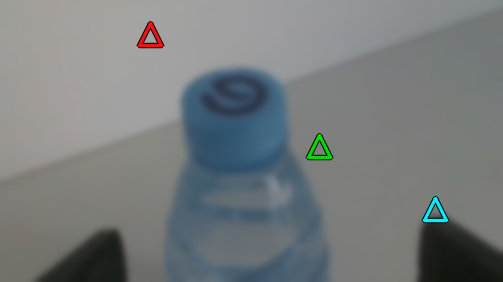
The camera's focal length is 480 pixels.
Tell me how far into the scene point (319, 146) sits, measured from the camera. 372mm
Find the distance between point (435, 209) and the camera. 318mm
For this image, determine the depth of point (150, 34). 344mm
